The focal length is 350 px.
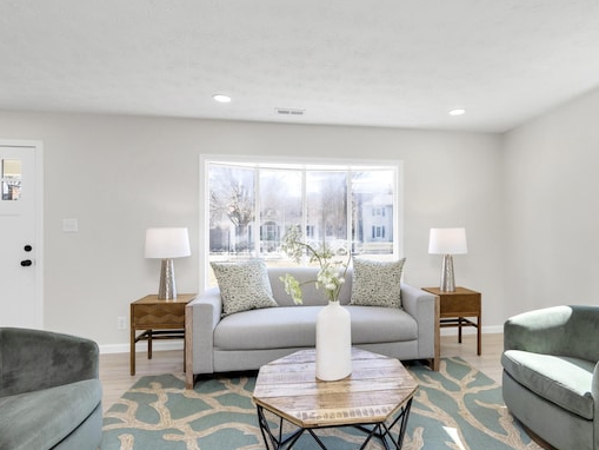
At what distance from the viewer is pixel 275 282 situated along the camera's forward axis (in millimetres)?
3463

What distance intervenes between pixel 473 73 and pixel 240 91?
185cm

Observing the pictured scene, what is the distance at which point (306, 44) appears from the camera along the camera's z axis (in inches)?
86.7

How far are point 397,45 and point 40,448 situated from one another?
2.75 metres

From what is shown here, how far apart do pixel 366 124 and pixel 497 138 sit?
1.66 metres

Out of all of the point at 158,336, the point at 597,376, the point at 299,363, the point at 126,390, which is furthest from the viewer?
the point at 158,336

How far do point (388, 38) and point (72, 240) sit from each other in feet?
11.4

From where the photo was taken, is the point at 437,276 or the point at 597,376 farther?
the point at 437,276

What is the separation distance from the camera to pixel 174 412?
2399mm

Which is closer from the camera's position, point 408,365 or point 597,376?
point 597,376

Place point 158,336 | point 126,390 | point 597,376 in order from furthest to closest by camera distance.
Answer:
point 158,336 > point 126,390 > point 597,376

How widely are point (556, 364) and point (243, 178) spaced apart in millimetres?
3251

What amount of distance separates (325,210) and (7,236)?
318 centimetres

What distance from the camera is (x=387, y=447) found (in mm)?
1824

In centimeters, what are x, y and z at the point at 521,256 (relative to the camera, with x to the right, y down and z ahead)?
(249, 35, 371)

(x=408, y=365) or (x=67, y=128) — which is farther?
(x=67, y=128)

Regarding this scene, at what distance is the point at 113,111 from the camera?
3575 millimetres

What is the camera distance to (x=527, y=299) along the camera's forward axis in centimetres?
361

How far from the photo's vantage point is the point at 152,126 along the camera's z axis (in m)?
3.74

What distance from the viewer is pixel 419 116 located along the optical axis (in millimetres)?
3490

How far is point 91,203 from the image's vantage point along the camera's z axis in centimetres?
369

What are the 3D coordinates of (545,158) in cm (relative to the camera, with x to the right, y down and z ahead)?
(250, -68, 336)

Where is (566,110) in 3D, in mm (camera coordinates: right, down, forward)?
(2500, -1073, 3077)
